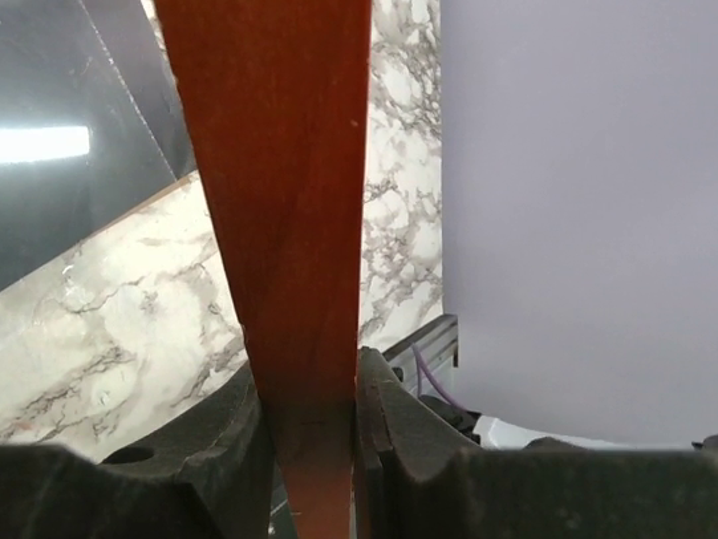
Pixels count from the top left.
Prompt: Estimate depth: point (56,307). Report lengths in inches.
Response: 11.7 inches

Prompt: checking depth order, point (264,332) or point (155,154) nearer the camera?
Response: Point (264,332)

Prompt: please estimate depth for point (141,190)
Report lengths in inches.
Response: 13.5 inches

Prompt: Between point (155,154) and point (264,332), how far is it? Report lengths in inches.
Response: 11.7 inches

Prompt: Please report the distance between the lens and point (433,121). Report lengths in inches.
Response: 29.9 inches

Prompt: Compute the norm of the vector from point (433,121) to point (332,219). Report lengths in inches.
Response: 28.3 inches

